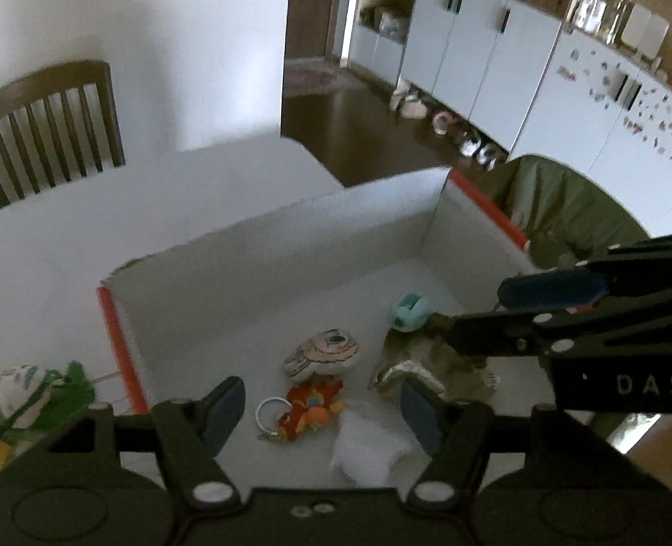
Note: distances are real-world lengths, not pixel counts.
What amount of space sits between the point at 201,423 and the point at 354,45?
106.12 inches

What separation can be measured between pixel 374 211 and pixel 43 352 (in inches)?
12.43

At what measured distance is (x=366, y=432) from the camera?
0.22 m

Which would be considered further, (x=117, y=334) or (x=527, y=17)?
(x=527, y=17)

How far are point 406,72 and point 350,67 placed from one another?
1.774 ft

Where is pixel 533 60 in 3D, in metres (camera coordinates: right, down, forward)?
(0.880, -0.964, 1.309)

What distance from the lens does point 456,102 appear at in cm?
178.2

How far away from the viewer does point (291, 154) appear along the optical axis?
0.46 meters

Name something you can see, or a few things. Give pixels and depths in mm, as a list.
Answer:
- packet (26, 399): 183 mm
- cream pouch (323, 359): 239 mm
- crinkled gold-silver foil bag (409, 367): 241 mm
- white box (313, 266): 278 mm
- white cloth (369, 450): 212 mm
- mint-green gadget (412, 311): 272 mm

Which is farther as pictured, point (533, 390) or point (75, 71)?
point (75, 71)

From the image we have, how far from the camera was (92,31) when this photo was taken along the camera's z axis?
0.64 m

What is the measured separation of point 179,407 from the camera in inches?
3.46

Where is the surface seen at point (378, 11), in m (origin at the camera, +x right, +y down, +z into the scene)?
(0.282, -1.695, 1.977)

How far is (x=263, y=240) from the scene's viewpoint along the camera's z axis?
234mm

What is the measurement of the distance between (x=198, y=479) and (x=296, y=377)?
0.18 m

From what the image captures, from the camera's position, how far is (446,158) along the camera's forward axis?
5.602 ft

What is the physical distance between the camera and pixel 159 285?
0.678 ft

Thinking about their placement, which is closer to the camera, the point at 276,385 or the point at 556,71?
the point at 276,385
